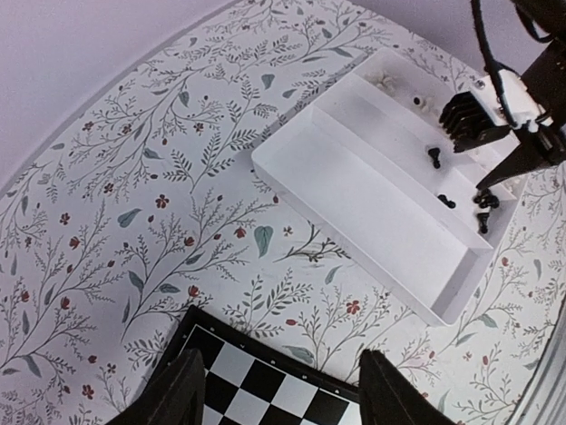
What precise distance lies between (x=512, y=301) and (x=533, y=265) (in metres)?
0.062

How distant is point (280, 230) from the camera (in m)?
0.321

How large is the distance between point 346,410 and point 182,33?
58.0 cm

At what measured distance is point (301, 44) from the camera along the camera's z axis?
0.431m

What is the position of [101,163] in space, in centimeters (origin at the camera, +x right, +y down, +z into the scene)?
(-24.0, -6.4, 35.7)

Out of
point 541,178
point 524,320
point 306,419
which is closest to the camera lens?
point 306,419

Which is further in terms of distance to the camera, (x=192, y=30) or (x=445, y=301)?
(x=192, y=30)

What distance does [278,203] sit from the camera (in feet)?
1.089

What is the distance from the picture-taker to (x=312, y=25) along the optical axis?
452 mm

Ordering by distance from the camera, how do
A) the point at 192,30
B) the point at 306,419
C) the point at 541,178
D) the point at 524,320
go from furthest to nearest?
the point at 192,30
the point at 541,178
the point at 524,320
the point at 306,419

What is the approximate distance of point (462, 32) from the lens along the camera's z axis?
0.410m

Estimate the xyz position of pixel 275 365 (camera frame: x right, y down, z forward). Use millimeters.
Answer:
(-7, 137, 256)

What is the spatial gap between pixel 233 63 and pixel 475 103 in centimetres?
35.2

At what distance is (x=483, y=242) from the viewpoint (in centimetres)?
28.8

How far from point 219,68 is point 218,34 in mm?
93

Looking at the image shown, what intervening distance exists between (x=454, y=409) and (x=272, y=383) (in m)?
0.195

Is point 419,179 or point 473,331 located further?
point 419,179

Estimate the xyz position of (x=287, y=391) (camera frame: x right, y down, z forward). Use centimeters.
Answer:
(0.5, 16.0, 24.6)

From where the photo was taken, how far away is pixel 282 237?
318 millimetres

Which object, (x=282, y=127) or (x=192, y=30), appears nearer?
(x=282, y=127)

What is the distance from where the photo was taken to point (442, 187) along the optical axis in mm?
335

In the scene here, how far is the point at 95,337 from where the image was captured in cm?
27.6

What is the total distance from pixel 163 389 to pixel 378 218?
290 millimetres
